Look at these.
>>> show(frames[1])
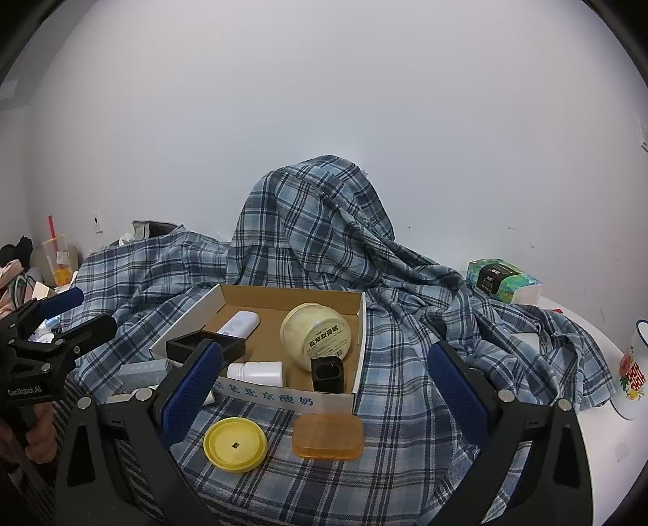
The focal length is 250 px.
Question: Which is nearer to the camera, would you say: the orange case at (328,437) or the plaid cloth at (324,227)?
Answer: the orange case

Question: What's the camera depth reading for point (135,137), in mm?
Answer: 517 millimetres

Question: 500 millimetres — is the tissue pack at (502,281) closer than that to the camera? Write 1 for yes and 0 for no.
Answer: 1

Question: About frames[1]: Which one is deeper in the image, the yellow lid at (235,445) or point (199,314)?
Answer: point (199,314)

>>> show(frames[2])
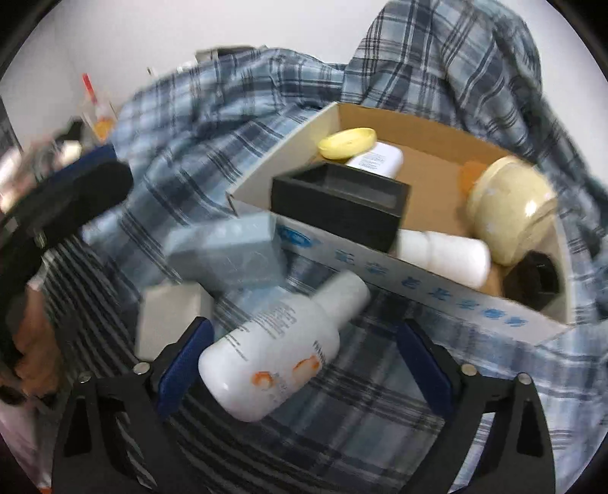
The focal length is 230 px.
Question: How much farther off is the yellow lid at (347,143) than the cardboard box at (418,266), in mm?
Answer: 95 millimetres

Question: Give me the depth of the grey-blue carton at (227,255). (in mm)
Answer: 118 millimetres

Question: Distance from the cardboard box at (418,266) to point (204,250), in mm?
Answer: 112 millimetres

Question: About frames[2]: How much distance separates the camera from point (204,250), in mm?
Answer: 114 millimetres

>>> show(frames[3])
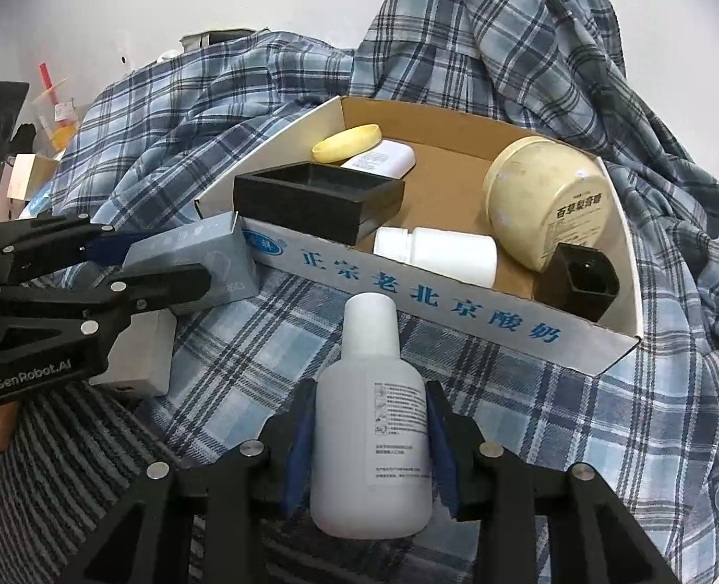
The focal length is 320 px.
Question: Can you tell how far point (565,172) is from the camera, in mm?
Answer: 121 millimetres

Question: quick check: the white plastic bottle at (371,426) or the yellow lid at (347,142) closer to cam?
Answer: the white plastic bottle

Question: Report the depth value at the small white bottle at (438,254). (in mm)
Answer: 140 millimetres

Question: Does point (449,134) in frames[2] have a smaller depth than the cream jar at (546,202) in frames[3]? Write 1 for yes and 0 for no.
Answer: 0

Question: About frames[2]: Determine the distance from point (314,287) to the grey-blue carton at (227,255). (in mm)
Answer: 58 millimetres

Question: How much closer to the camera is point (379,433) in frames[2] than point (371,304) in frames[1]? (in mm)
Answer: 292 millimetres

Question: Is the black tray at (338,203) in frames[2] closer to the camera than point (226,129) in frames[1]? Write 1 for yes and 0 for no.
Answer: 1

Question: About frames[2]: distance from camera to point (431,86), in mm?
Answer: 186 millimetres

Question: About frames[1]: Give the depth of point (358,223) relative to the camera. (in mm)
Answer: 359 millimetres

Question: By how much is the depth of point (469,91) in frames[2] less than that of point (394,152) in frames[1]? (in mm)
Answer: 284 millimetres

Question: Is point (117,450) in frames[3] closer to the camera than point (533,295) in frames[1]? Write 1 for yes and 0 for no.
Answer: 1

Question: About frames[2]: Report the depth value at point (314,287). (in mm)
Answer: 145 millimetres

